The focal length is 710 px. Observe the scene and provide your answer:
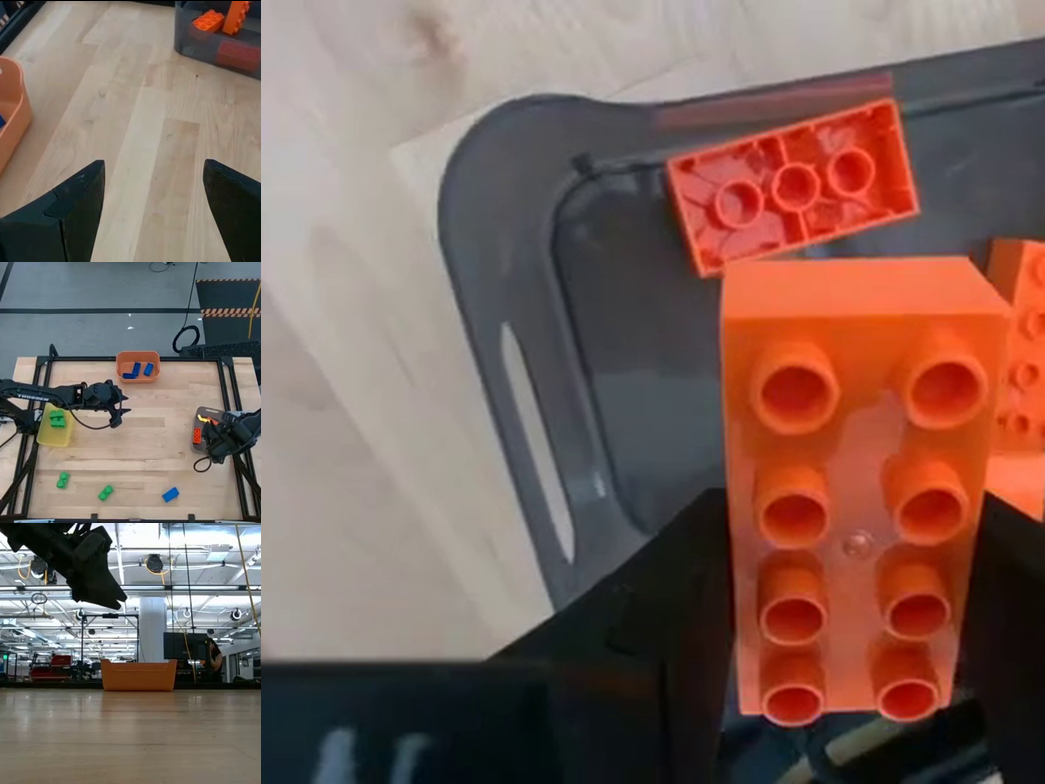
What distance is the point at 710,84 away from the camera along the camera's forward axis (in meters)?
0.20

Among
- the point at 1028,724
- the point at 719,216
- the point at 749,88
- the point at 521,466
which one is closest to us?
the point at 1028,724

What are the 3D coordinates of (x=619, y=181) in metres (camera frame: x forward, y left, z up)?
(0.208, 0.009, 0.061)

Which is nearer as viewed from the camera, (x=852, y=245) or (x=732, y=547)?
(x=732, y=547)

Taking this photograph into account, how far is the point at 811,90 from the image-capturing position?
202mm

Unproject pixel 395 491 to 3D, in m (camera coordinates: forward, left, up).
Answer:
(0.228, 0.077, -0.030)

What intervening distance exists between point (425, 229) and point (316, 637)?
0.13 meters

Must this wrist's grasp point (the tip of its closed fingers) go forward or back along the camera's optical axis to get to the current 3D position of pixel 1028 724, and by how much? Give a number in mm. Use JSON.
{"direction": "back", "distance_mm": 38}

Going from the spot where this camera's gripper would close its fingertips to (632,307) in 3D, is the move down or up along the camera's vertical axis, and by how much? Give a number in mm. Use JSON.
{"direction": "up", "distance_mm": 44}

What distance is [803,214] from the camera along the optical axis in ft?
0.60

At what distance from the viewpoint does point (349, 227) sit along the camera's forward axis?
0.21m

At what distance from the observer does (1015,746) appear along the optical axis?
0.07 meters

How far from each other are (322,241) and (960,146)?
0.19 metres

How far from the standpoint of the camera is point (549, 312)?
0.22 m

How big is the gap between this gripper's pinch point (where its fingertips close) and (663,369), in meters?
0.12

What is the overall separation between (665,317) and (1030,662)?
16.1 cm

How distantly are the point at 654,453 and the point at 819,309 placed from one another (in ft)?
0.51

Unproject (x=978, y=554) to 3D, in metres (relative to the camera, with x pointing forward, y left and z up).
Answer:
(0.081, -0.040, -0.020)

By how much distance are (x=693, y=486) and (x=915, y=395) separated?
0.520 feet

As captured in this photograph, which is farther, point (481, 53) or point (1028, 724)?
point (481, 53)

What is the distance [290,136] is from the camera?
0.20 metres

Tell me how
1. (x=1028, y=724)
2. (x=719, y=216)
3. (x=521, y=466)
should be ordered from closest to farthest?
(x=1028, y=724)
(x=719, y=216)
(x=521, y=466)

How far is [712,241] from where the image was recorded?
0.19m

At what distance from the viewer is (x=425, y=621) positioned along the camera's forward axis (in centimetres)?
23.7

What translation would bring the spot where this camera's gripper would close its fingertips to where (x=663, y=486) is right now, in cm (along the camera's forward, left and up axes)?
(12.1, 2.4, -1.1)

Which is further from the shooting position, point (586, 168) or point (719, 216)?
point (586, 168)

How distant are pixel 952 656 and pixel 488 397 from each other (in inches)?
6.38
